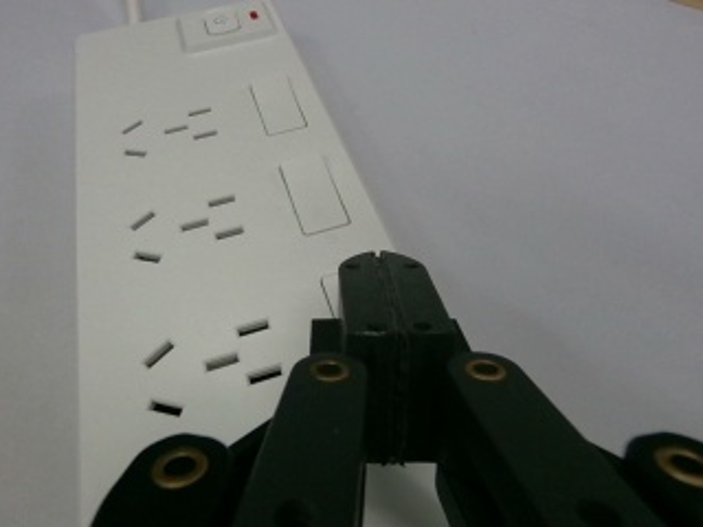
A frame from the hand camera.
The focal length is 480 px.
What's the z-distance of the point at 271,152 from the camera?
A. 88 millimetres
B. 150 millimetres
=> B
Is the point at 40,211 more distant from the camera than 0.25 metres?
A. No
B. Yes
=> A
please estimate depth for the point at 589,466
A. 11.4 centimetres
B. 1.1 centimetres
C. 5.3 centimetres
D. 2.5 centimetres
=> C
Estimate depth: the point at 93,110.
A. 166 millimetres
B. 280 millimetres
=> A
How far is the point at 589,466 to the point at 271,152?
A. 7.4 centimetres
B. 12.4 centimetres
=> B
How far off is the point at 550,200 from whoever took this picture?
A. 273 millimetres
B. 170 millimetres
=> B
